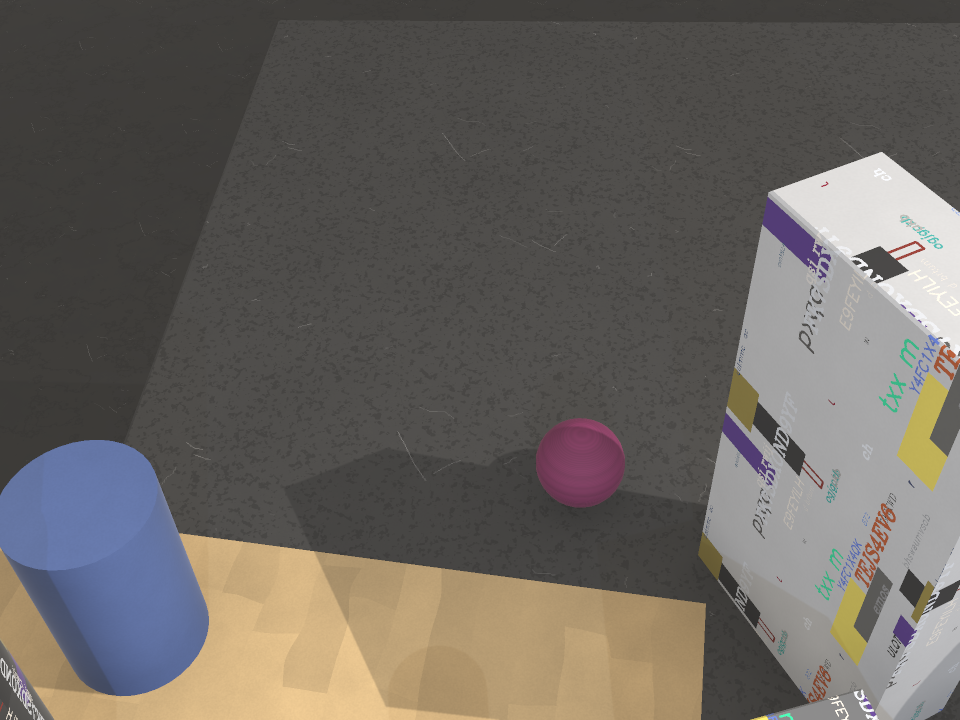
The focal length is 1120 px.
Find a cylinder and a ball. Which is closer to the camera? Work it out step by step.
Cylinder: pixel (105, 565), depth ≈ 35.8 cm
Ball: pixel (580, 462), depth ≈ 44.1 cm
Depths: 35.8 < 44.1
Closer to the camera: cylinder
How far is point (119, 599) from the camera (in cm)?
37.2
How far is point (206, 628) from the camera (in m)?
0.43
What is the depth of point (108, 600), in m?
0.37
